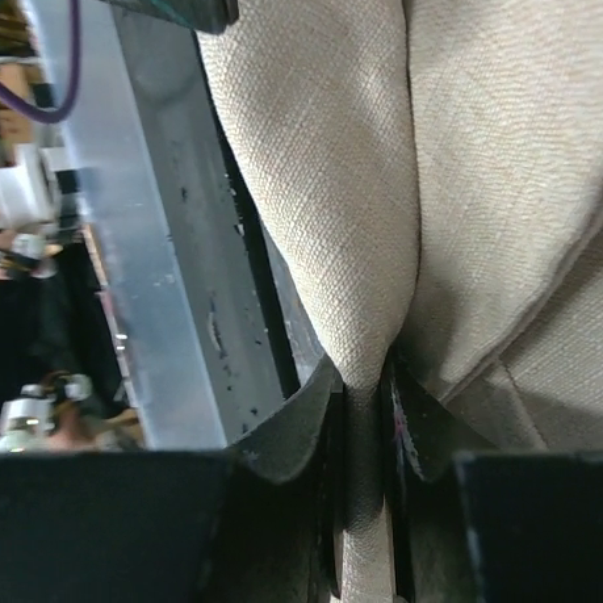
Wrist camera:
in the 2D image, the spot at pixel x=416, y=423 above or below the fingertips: below
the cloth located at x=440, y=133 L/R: right
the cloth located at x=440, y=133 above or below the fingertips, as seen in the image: above
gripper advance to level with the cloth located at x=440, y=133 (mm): 12
